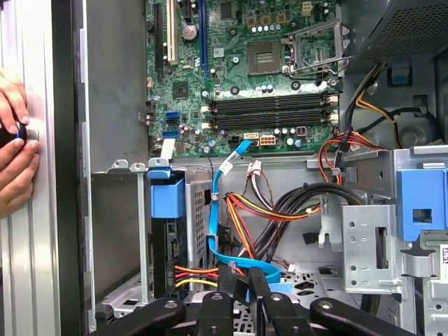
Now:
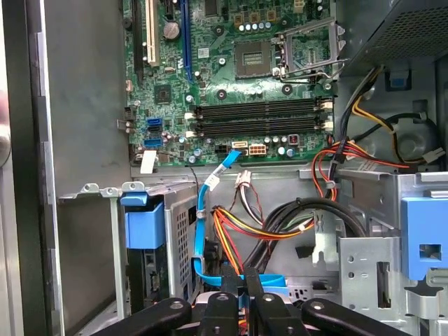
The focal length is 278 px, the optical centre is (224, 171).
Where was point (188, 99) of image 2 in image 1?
[204, 94]
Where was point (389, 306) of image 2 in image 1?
[387, 267]
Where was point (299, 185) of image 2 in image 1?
[307, 175]
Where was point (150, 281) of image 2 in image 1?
[171, 248]
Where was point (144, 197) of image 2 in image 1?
[168, 171]
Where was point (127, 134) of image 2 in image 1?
[147, 126]
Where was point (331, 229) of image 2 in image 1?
[336, 213]
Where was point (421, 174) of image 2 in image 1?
[413, 148]
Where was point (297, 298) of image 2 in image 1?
[304, 280]
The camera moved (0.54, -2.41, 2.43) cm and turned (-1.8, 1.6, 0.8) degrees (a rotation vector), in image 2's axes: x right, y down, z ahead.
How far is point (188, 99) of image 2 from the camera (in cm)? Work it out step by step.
Match in image 1: (204, 94)
Lens distortion: small
Without the rotation = (204, 94) rotated by (1.8, -1.6, -0.8) degrees = (195, 85)
Disparity in y = 85 - 99 = -14 px
Pixels from centre = 85 - 171 = -86 px
Depth = (focal length * move down - pixels from centre * move ahead) / disparity = (278 * (-2.41) - (-86) * 2.43) / (-14) = (-669.98 - (-208.98)) / (-14) = -461 / (-14) = 32.9 cm
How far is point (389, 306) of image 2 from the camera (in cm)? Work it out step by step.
Match in image 1: (387, 267)
Lens distortion: small
Without the rotation = (387, 267) rotated by (1.8, -1.6, -0.8) degrees = (376, 254)
Disparity in y = 254 - 306 = -52 px
Pixels from centre = 254 - 171 = 83 px
Depth = (focal length * move down - pixels from centre * move ahead) / disparity = (278 * (-2.41) - 83 * 2.43) / (-52) = (-669.98 - 201.69) / (-52) = -871.67 / (-52) = 16.8 cm
